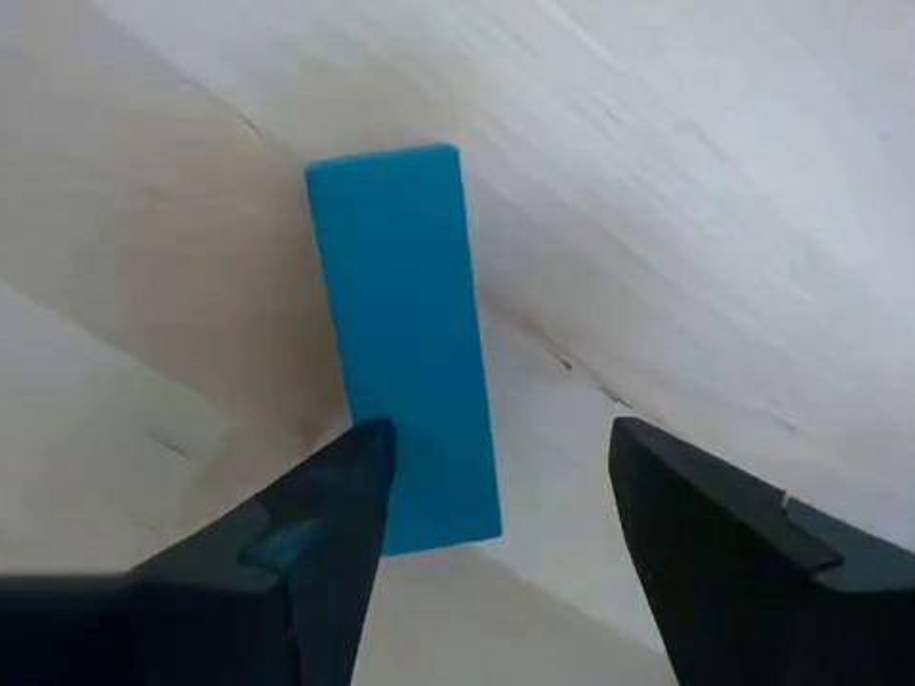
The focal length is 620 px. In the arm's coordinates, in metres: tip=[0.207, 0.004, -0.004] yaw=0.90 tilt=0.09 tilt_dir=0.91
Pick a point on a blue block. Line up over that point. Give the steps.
Blue block: at (403, 343)
Spot straight below the gripper: (498, 417)
Gap right in the image ≈ -0.018 m
Gap up in the image ≈ 0.021 m
Image right, in the arm's axes = (cos(yaw), sin(yaw)) = (cos(0.90), sin(0.90)) = (0.622, 0.783)
Image up, in the arm's axes = (-sin(yaw), cos(yaw)) = (-0.783, 0.622)
Move = gap right · image right + gap up · image up = -0.018 · (0.622, 0.783) + 0.021 · (-0.783, 0.622) = (-0.028, -0.001) m
Goal = tip + move = (0.207, 0.004) + (-0.028, -0.001) = (0.179, 0.003) m
Distance to move = √((-0.028)² + (-0.001)²) = 0.028 m
Lined up before moving (within 0.02 m)? 0.028 ≥ 0.02, so no
